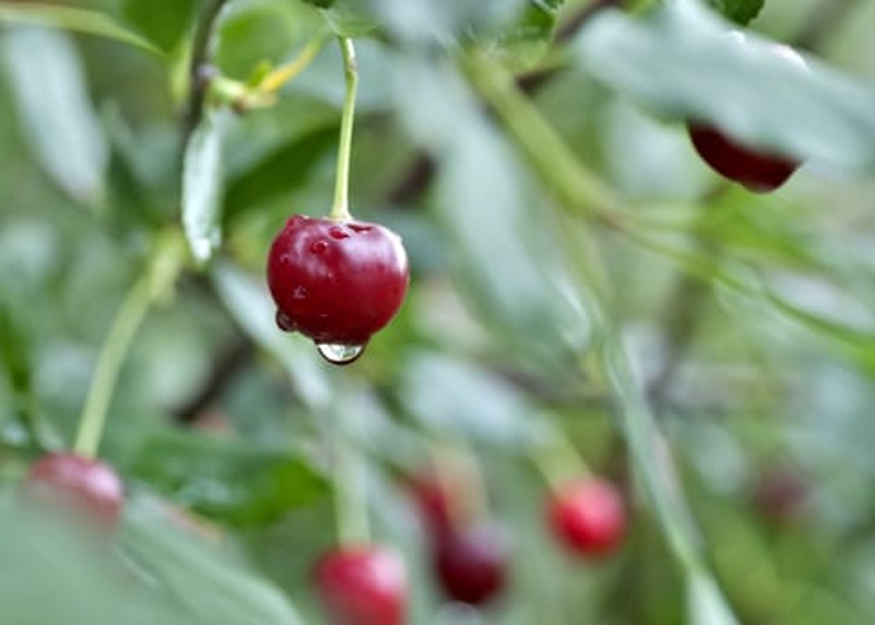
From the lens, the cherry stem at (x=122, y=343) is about 38.6 centimetres away.
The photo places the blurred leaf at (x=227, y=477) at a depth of 37.2 centimetres.
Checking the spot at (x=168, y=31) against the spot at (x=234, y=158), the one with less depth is the spot at (x=168, y=31).
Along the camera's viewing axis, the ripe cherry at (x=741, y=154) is 30.9 centimetres out.
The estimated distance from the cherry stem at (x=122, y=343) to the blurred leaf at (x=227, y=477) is 3.0 centimetres.
